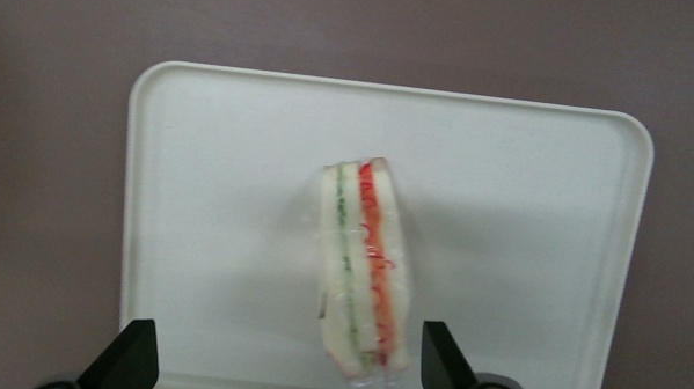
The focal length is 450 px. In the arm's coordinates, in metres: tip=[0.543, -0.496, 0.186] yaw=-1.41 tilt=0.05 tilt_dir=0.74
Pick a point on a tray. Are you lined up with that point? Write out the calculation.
Tray: at (523, 193)
Spot straight below the gripper: (315, 221)
Gap right in the image ≈ 0.157 m
Gap up in the image ≈ 0.019 m
Image right, in the arm's axes = (cos(yaw), sin(yaw)) = (cos(-1.41), sin(-1.41)) = (0.160, -0.987)
Image up, in the arm's axes = (-sin(yaw), cos(yaw)) = (0.987, 0.160)
Move = gap right * image right + gap up * image up = 0.157 * (0.160, -0.987) + 0.019 * (0.987, 0.160) = (0.044, -0.152) m
Target = tip + move = (0.543, -0.496) + (0.044, -0.152) = (0.587, -0.648) m
Distance to move = sqrt(0.044^2 + (-0.152)^2) = 0.158 m
Lined up (within 0.02 m)? 0.158 >= 0.02, so no
